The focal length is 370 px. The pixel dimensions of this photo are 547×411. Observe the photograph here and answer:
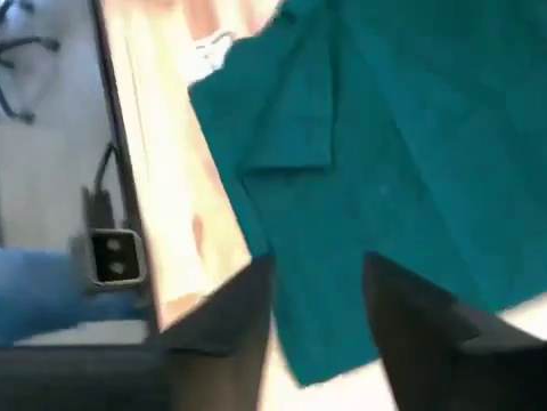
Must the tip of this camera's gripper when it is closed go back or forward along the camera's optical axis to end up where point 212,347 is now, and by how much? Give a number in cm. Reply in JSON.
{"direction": "back", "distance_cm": 5.3}

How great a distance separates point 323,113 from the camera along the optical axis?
24.4 cm

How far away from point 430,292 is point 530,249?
0.14m

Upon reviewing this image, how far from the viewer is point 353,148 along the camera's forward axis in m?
0.23

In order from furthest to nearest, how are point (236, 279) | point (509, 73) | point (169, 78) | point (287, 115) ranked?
point (169, 78) → point (287, 115) → point (509, 73) → point (236, 279)

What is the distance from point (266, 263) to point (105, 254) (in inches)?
9.19

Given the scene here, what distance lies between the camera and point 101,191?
327mm

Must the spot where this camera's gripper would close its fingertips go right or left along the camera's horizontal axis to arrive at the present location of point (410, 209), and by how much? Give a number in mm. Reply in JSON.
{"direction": "right", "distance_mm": 64}

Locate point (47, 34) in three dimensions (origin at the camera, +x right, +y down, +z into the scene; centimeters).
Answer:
(-116.9, -88.2, 194.0)

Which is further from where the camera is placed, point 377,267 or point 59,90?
point 59,90

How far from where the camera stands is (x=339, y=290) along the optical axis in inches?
8.89

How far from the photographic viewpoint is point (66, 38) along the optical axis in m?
1.84

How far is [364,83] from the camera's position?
0.759 ft

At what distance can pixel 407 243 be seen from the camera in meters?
0.21

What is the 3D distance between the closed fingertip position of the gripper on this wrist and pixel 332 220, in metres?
0.13

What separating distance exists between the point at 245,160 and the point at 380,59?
0.373ft

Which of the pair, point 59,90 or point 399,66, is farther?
point 59,90

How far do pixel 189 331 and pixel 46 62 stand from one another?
7.567ft

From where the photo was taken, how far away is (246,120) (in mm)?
276

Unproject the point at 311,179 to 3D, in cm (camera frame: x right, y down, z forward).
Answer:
(2.5, -1.7, 24.3)

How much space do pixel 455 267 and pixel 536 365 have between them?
16.5 cm

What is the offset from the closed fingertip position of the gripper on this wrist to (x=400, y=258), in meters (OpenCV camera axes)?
(0.058, 0.011, 0.100)

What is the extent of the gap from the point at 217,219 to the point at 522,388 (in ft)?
0.82

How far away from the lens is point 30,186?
1865mm

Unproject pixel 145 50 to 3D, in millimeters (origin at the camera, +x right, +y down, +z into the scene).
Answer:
(-119, -144, 347)

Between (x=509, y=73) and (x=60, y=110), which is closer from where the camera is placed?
(x=509, y=73)

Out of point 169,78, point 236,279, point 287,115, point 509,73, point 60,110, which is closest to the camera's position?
point 236,279
